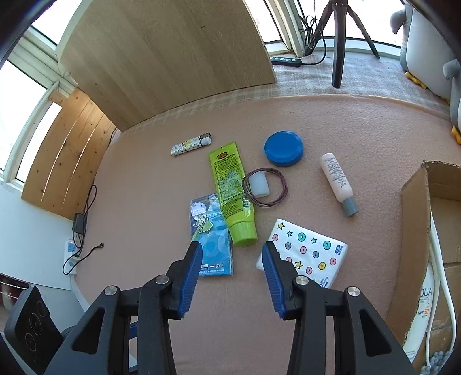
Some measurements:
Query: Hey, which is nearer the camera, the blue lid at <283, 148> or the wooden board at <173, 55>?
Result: blue lid
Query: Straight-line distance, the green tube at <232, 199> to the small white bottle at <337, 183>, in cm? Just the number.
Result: 12.3
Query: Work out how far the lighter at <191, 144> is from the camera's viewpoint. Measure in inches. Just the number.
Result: 11.4
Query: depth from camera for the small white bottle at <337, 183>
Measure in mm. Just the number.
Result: 160
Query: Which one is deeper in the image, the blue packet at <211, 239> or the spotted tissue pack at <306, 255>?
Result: blue packet
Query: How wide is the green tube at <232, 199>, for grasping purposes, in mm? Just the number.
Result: 35
